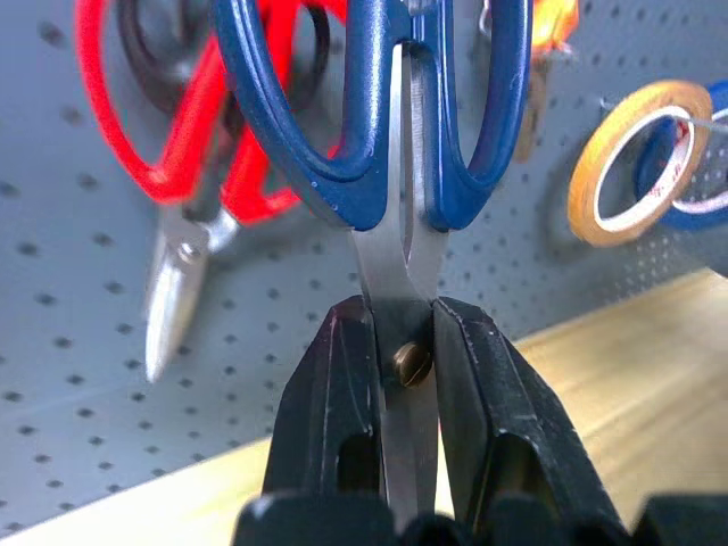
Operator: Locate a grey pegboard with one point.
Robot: column 68, row 342
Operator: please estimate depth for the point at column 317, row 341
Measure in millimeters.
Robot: approx. 82 millimeters
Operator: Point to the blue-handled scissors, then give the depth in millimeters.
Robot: column 387, row 126, 90 millimeters
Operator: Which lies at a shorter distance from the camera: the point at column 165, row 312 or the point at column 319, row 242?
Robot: the point at column 165, row 312
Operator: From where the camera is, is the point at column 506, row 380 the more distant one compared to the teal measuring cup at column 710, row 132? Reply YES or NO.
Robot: I can't find the teal measuring cup in this picture.
